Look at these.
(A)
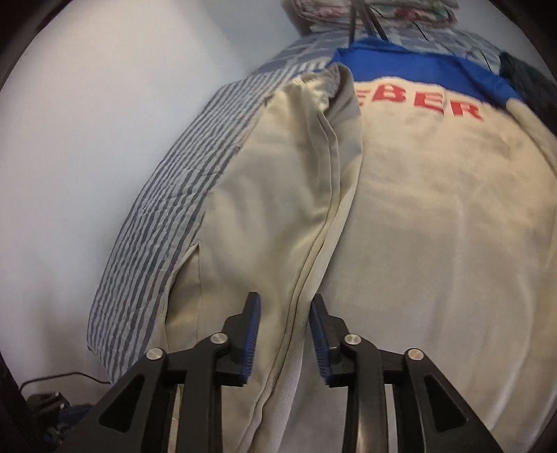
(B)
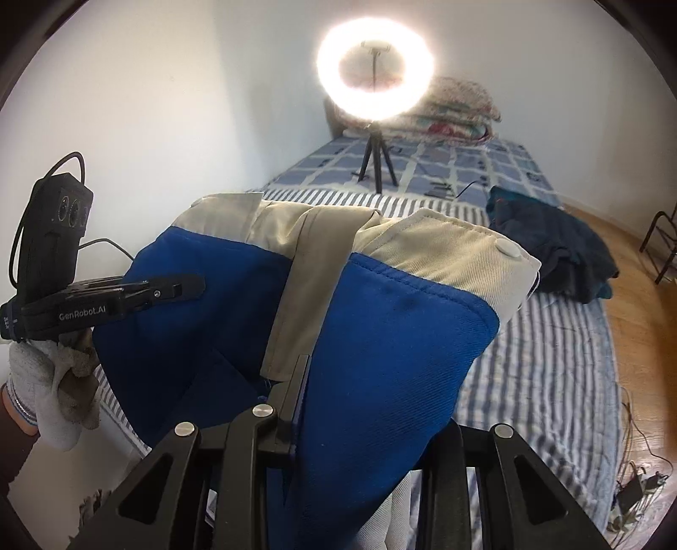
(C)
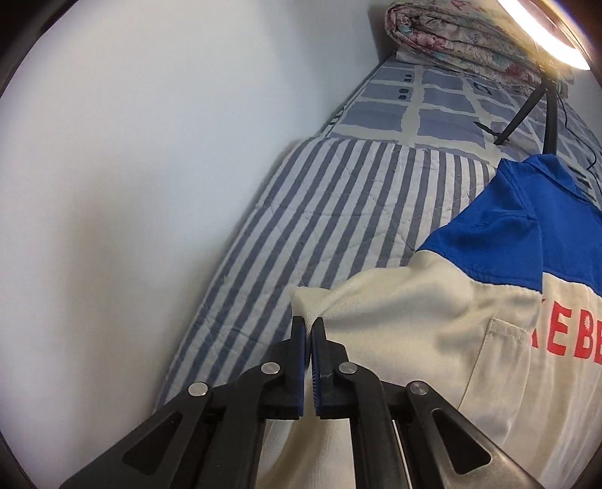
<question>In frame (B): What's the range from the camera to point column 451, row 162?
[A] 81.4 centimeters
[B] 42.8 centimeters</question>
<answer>[A]</answer>
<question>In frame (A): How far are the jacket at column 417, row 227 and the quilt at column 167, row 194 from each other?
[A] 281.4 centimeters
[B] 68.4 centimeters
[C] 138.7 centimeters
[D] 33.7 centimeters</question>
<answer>[D]</answer>
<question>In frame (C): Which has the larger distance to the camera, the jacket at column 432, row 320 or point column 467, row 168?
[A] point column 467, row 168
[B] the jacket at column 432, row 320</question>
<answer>[A]</answer>
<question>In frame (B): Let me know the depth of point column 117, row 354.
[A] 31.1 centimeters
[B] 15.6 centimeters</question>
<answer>[B]</answer>
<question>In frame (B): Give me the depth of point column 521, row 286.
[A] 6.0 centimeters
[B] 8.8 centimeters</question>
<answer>[B]</answer>
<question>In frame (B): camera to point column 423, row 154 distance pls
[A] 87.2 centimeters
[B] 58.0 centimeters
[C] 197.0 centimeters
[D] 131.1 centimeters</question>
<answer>[A]</answer>
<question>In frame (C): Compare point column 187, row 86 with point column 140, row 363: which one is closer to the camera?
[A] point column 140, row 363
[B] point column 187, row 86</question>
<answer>[B]</answer>
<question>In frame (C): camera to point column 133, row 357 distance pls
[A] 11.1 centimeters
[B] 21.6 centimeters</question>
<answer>[B]</answer>
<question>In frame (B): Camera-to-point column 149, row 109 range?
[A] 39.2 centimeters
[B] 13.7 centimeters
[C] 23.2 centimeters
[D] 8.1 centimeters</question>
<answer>[A]</answer>
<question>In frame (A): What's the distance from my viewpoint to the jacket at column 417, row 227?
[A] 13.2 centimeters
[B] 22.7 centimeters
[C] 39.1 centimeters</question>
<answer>[A]</answer>
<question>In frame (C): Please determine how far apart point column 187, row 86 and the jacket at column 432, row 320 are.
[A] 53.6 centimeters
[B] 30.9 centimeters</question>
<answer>[B]</answer>
